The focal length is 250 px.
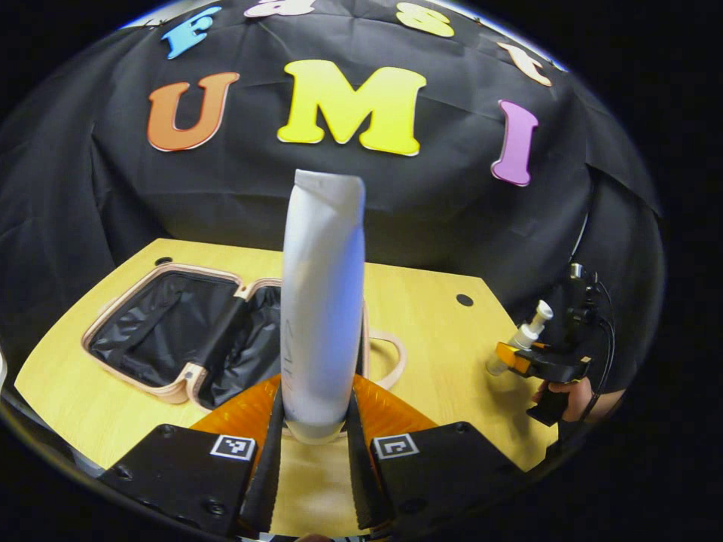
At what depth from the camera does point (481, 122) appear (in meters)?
0.434

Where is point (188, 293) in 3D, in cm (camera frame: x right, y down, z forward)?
(-30.9, 4.6, 34.8)

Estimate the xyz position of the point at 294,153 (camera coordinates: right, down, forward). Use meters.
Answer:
(-0.144, -0.313, 0.478)

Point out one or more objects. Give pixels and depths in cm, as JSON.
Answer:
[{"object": "bench", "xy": [425, 330], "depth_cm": 46.9}]

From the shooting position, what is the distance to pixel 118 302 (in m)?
0.242

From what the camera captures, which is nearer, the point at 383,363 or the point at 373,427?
the point at 373,427

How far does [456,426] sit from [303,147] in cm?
58.5

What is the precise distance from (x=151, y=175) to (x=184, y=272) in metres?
0.425

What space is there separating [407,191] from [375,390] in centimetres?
53.0

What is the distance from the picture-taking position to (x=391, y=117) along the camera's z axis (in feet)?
1.437

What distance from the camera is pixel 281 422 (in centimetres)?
8.1

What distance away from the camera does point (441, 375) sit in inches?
14.67

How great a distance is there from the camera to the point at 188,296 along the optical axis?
343 mm

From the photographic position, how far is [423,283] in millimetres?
629

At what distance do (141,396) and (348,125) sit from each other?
0.695 metres

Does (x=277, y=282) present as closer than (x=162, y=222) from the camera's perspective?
Yes

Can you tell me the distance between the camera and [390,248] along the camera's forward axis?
2.123ft

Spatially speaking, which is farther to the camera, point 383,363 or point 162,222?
point 162,222
